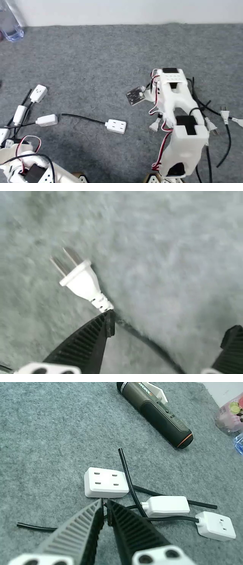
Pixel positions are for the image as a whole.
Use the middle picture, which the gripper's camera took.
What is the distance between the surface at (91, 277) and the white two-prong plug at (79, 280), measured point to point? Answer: Looks like 0.3 inches.
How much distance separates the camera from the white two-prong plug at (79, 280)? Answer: Looks like 4.6 inches.
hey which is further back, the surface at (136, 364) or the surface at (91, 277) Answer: Farther: the surface at (136, 364)
